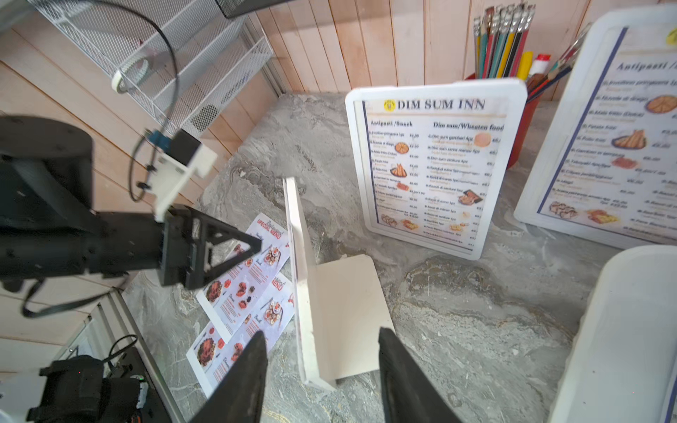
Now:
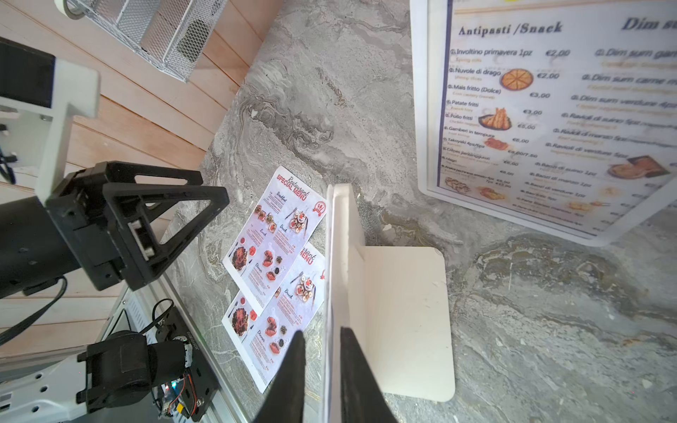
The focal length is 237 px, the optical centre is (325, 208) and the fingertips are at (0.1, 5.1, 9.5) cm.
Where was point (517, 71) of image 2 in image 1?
[401, 143]
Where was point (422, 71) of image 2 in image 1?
[356, 143]
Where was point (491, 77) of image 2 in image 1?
[390, 146]
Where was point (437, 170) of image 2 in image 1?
[375, 209]
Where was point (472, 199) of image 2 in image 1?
[400, 231]
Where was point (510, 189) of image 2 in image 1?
[418, 219]
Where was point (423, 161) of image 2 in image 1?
[365, 203]
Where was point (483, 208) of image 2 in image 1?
[408, 238]
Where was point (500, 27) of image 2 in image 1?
[388, 122]
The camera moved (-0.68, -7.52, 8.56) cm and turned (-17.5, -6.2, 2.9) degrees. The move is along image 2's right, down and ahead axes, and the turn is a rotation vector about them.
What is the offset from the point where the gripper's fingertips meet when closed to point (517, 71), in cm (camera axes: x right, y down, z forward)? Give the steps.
In image 1: (401, 143)
Lens distortion: small
Corrected for the turn = (401, 143) rotated by (17.5, 6.2, -2.9) degrees = (439, 44)
Shift in x = 439 − 517 = -78 px
Pixels from centre = 439 − 325 = 114 px
Depth = (focal length × move right − pixels from centre × move ahead) ÷ shift = (237 × (-0.68) − 114 × 8.56) ÷ (-78) = (-161.16 − 975.84) ÷ (-78) = -1137 ÷ (-78) = 14.6 cm
Right of the camera ≈ 12.0 cm
Down from the camera ≈ -7.9 cm
From the fingertips = (right, down, depth) − fingertips = (12.0, -7.9, 14.6) − (0.1, 5.1, 9.5) = (11.9, -13.0, 5.1) cm
Between the fingers? no
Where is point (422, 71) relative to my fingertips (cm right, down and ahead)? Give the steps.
In image 1: (356, 143)
Lens distortion: small
Corrected for the turn = (356, 143) rotated by (17.5, 6.2, -2.9) degrees = (384, 50)
Shift in x = 384 − 422 = -38 px
Pixels from centre = 384 − 325 = 59 px
Depth = (focal length × move right − pixels from centre × move ahead) ÷ shift = (237 × (-0.68) − 59 × 8.56) ÷ (-38) = (-161.16 − 505.04) ÷ (-38) = -666.2 ÷ (-38) = 17.5 cm
Right of the camera ≈ 7.2 cm
Down from the camera ≈ -9.5 cm
From the fingertips = (right, down, depth) − fingertips = (7.2, -9.5, 17.5) − (0.1, 5.1, 9.5) = (7.1, -14.6, 8.0) cm
Between the fingers? no
